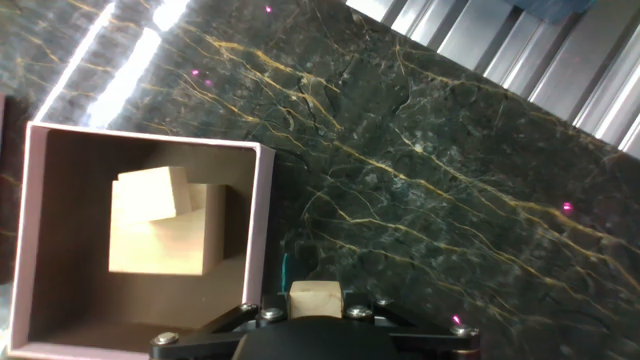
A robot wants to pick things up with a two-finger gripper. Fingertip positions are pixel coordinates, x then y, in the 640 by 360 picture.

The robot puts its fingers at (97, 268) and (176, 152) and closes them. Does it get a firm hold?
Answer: Yes

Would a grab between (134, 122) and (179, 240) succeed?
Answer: No

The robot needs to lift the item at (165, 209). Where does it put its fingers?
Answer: [[90, 207], [228, 212]]

